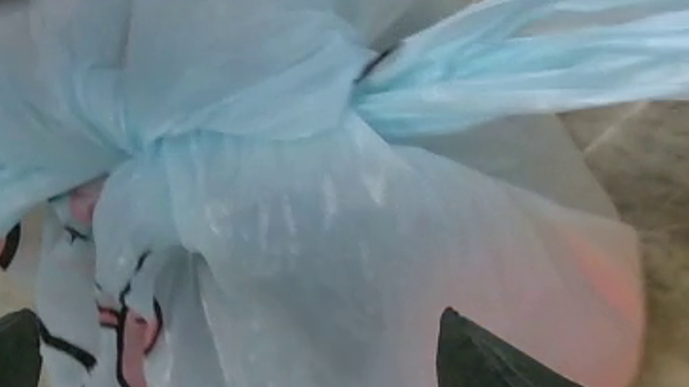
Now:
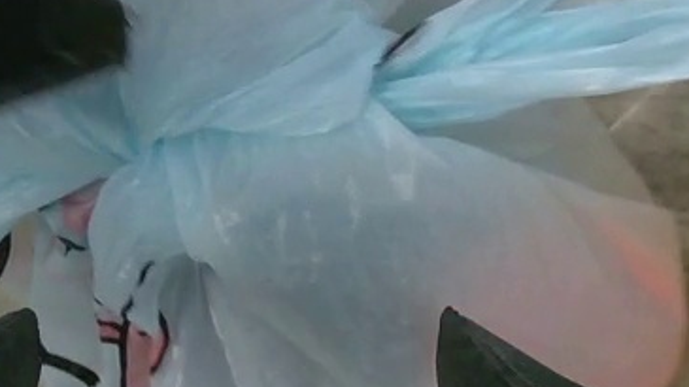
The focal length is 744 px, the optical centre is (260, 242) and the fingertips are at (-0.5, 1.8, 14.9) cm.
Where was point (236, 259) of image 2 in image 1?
[225, 249]
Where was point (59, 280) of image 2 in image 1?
[64, 267]
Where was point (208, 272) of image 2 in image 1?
[200, 262]
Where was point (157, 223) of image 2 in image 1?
[155, 215]
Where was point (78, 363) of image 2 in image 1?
[77, 346]
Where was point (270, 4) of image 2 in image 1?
[262, 22]
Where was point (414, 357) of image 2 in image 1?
[379, 345]
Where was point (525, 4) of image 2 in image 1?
[490, 31]
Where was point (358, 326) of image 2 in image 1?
[330, 313]
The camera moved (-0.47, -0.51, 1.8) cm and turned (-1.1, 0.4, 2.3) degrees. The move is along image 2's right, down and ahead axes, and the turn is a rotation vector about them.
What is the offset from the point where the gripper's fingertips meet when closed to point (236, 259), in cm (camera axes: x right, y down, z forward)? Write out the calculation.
In image 1: (225, 249)
Lens distortion: small
Without the rotation = (225, 249) rotated by (1.1, -0.4, -2.3) degrees = (220, 236)
Parallax in y = 236 − 259 = -23 px
Pixels from centre = 236 − 242 = -6 px
Depth = (focal length × move down − pixels from centre × move ahead) / parallax = (744 × (-0.51) − (-6) × 1.8) / (-23) = (-379.44 − (-10.8)) / (-23) = -368.64 / (-23) = 16.0 cm
Right of the camera = (x − centre x) × depth / focal length = (236 − 260) × 16.0 / 744 = -0.5 cm
Down from the camera = (y − centre y) × depth / focal length = (259 − 242) × 16.0 / 744 = 0.4 cm
Offset = (right, down, depth) − fingertips = (-0.5, 0.4, 16.0) − (-0.5, 1.8, 14.9) = (0.0, -1.4, 1.1) cm
If I closed now, would that point be between the fingertips? no
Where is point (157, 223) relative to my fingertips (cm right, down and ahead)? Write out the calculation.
In image 1: (155, 215)
Lens distortion: small
Without the rotation = (155, 215) rotated by (1.1, -0.4, -2.3) degrees = (148, 205)
Parallax in y = 205 − 223 = -18 px
Pixels from centre = 205 − 242 = -37 px
Depth = (focal length × move down − pixels from centre × move ahead) / parallax = (744 × (-0.51) − (-37) × 1.8) / (-18) = (-379.44 − (-66.6)) / (-18) = -312.84 / (-18) = 17.4 cm
Right of the camera = (x − centre x) × depth / focal length = (157 − 260) × 17.4 / 744 = -2.4 cm
Down from the camera = (y − centre y) × depth / focal length = (223 − 242) × 17.4 / 744 = -0.4 cm
Offset = (right, down, depth) − fingertips = (-2.4, -0.4, 17.4) − (-0.5, 1.8, 14.9) = (-1.9, -2.2, 2.5) cm
If I closed now, would that point be between the fingertips? no
